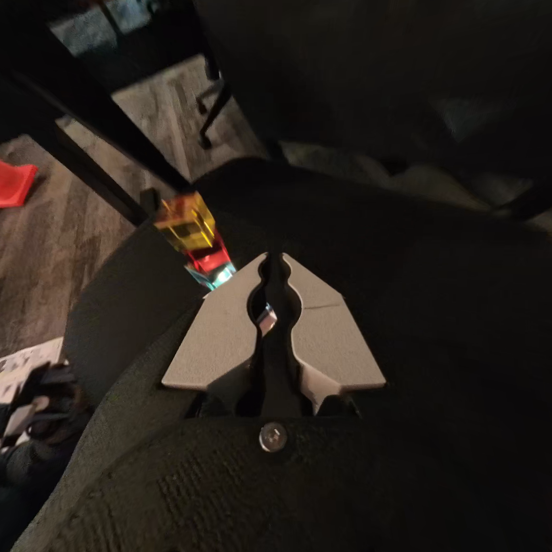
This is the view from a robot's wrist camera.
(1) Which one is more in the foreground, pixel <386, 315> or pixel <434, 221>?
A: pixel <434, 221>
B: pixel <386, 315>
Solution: B
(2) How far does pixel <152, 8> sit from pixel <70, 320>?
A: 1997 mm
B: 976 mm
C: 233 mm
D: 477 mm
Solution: D
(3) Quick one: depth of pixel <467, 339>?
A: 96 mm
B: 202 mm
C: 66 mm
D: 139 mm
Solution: B
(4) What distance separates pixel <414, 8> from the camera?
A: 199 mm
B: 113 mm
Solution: A
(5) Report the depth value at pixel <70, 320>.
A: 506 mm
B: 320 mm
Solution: B
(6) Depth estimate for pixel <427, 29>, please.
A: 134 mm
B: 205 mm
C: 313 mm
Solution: B
